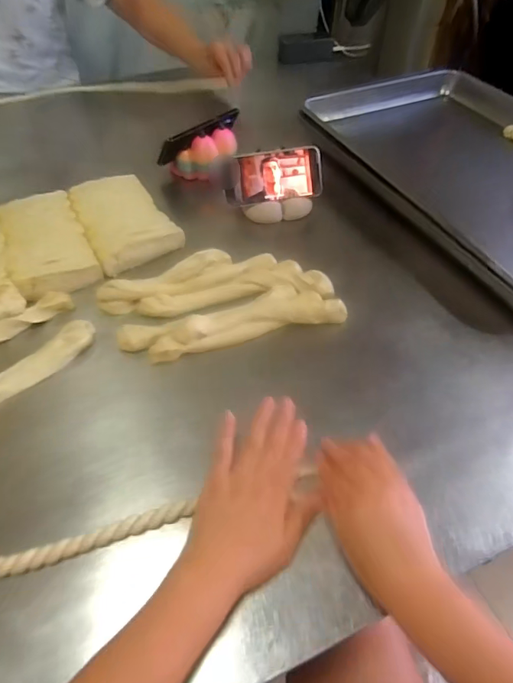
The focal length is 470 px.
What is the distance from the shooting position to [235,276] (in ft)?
2.02

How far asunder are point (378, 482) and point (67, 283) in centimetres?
46.3

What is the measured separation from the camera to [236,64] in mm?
935

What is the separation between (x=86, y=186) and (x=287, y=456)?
530mm

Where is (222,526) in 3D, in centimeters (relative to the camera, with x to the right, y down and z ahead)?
(-2.8, 15.3, 39.3)

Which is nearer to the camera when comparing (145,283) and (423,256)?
(145,283)

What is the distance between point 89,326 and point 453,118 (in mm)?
845

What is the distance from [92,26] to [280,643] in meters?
1.65

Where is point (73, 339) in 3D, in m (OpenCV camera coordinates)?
(-0.222, -0.003, 0.560)

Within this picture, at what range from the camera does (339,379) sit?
1.758ft

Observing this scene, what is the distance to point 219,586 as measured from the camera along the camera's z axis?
36.4cm

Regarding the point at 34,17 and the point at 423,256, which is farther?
the point at 34,17

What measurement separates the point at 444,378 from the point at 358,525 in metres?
0.22

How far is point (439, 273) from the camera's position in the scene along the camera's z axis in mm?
668

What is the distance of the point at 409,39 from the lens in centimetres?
162.6

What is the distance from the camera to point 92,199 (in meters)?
0.69

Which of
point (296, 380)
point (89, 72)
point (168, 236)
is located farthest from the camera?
point (89, 72)

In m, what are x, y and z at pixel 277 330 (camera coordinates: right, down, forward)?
(0.026, -0.014, 0.580)

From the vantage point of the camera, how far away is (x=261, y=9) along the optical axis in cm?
155.8

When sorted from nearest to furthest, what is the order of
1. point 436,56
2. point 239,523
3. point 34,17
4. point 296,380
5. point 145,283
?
point 239,523 → point 296,380 → point 145,283 → point 34,17 → point 436,56

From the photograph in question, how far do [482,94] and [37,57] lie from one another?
101.7 centimetres

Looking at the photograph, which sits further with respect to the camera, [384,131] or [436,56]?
[436,56]

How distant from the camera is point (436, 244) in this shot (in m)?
0.69
